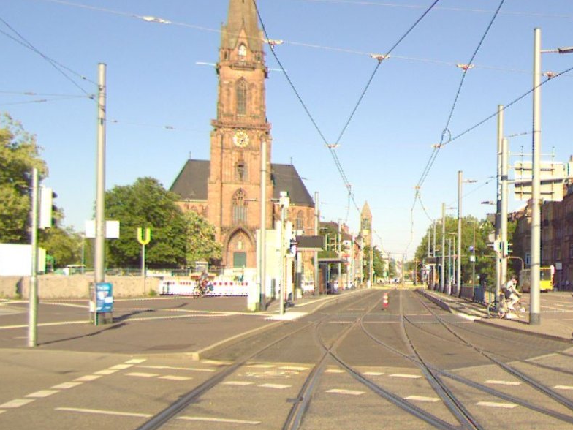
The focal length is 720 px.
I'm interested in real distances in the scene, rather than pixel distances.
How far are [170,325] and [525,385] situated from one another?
1419cm

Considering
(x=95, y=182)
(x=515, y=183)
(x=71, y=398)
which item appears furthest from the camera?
(x=515, y=183)

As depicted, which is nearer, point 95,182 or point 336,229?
point 95,182

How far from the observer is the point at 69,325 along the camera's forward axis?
2291cm

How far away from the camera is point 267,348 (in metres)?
15.6

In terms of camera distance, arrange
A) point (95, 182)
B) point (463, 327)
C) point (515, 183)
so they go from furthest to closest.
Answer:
point (515, 183) > point (95, 182) > point (463, 327)

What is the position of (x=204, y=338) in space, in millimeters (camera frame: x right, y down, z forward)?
(-1739, 2644, 16510)

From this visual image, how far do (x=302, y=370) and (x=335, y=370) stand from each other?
1.71 feet

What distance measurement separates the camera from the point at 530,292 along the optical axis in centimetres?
2144

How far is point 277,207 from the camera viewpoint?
98.1ft

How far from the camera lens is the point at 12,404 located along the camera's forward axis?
9.35 metres

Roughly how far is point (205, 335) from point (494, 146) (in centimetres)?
1901

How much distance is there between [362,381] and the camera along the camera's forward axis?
33.9 ft

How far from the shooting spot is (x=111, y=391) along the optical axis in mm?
10200

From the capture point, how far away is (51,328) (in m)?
22.4

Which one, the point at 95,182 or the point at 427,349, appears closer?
the point at 427,349

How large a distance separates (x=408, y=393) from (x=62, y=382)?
4.97m

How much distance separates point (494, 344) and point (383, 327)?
6.06 m

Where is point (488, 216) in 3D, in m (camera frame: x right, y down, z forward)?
(9.17, -0.01, 31.94)

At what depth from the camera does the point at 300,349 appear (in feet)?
48.8

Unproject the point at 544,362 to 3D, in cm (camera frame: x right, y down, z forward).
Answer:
(453, 250, 1207)

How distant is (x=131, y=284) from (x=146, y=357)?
3799 centimetres

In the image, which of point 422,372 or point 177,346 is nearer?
point 422,372
